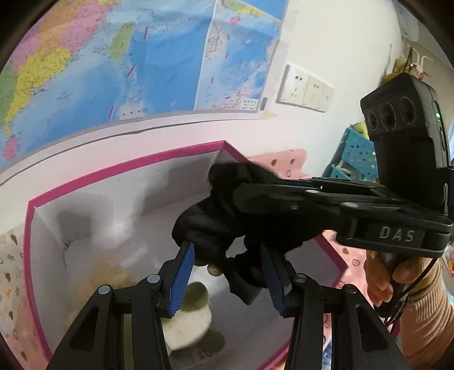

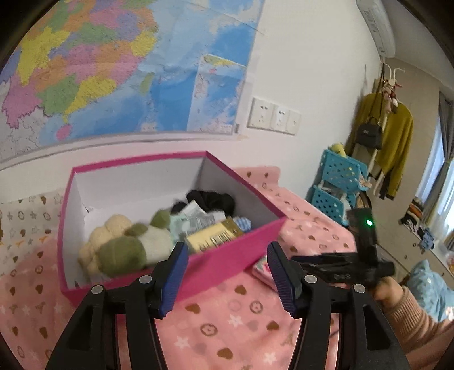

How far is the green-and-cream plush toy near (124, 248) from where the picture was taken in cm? 17.7
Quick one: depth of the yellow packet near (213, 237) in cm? 22.2
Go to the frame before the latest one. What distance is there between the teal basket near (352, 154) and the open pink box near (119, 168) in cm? 89.2
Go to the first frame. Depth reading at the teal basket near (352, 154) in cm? 66.3
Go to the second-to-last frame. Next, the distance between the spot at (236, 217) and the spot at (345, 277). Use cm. 28.9
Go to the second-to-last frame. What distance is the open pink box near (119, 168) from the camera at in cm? 17.5
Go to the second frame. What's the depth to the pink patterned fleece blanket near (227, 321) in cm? 19.4
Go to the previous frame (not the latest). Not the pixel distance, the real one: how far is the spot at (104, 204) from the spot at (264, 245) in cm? 20.6
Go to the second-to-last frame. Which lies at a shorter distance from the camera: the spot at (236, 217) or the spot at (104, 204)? spot at (236, 217)
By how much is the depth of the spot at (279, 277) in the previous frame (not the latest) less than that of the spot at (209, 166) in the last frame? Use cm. 30.5
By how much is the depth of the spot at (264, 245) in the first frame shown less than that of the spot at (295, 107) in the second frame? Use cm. 41.1
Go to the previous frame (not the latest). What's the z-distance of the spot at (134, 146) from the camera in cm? 20.9
